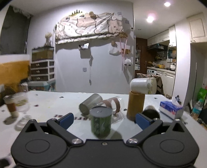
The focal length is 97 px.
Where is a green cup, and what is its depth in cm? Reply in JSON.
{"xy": [101, 121], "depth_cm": 26.7}
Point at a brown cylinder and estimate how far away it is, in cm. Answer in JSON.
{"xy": [136, 106], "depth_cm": 35.5}
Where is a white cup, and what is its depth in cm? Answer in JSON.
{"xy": [143, 86], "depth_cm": 32.0}
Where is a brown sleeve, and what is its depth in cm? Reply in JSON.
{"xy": [115, 104], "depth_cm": 39.1}
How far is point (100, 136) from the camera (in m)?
0.283
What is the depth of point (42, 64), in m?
0.991
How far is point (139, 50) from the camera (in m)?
2.968
